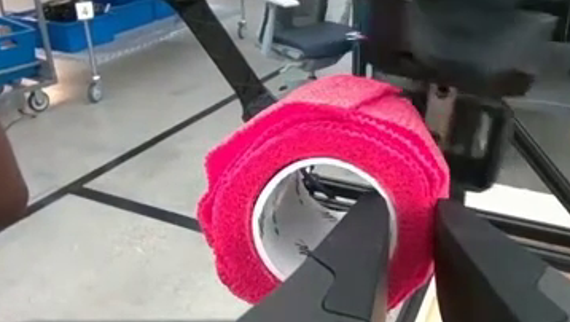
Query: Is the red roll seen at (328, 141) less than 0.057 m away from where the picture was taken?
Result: no
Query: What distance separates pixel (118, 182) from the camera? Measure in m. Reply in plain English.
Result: Pixel (118, 182) sits about 2.56 m away.
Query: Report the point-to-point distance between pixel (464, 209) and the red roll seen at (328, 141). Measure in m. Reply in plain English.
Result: roughly 0.03 m
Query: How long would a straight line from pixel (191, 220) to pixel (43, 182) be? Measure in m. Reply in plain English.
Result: Around 0.81 m, point to point.
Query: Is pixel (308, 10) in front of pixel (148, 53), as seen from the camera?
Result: yes
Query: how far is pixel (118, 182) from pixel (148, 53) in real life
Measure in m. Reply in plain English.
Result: Looks like 2.07 m.
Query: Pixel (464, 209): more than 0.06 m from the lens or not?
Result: yes
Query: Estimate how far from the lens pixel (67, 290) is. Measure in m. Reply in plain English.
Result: That's 1.91 m.
